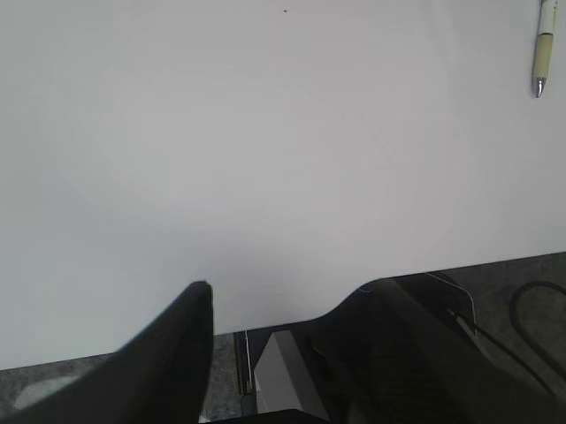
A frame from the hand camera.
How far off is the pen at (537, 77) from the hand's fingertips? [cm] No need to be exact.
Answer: 35cm
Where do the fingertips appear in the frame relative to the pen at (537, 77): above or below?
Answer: below
